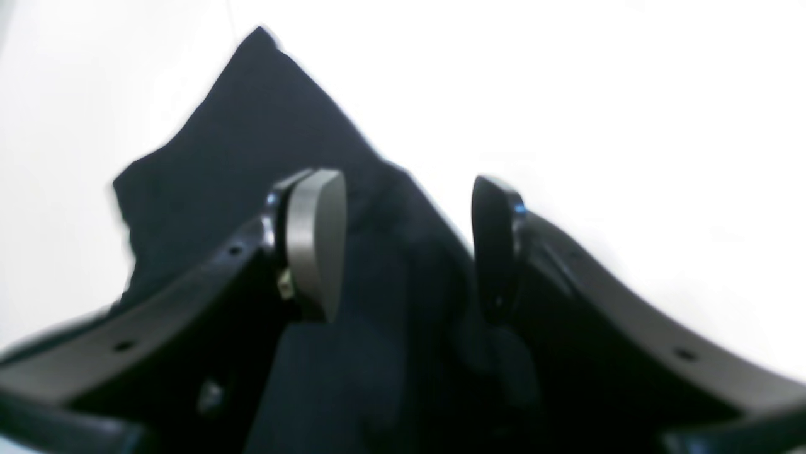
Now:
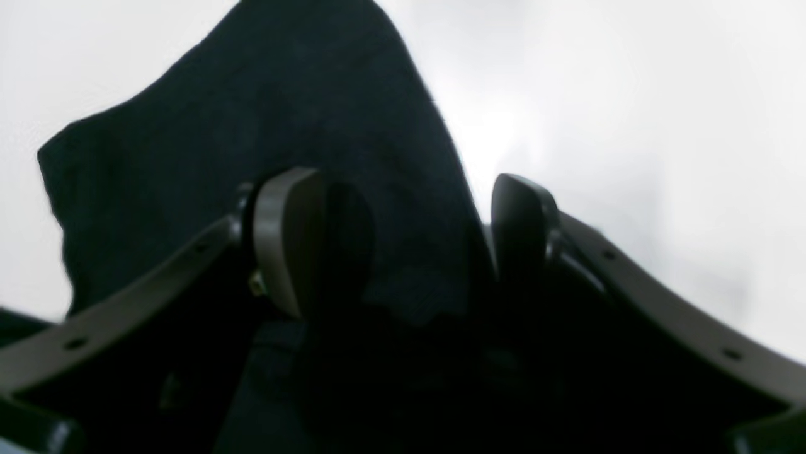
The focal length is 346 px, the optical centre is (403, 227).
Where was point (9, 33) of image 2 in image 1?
[98, 139]
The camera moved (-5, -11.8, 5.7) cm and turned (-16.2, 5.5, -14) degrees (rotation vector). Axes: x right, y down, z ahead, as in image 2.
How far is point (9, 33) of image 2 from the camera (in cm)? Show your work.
Same point in image 1: (98, 139)
Lens distortion: too large to triangulate
Depth by eye ≈ 17.9 cm
